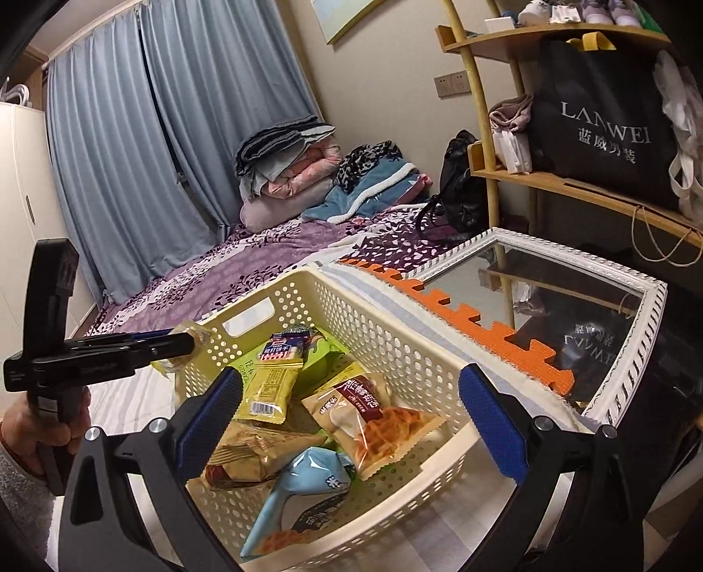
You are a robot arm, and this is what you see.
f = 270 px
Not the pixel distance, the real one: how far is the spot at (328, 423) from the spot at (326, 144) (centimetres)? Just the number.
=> 140.3
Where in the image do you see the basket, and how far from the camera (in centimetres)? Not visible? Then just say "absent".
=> (396, 335), 19.6 centimetres
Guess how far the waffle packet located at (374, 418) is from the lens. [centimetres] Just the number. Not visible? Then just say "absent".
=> 17.2
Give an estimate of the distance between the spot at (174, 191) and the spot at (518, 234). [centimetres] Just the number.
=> 164.1
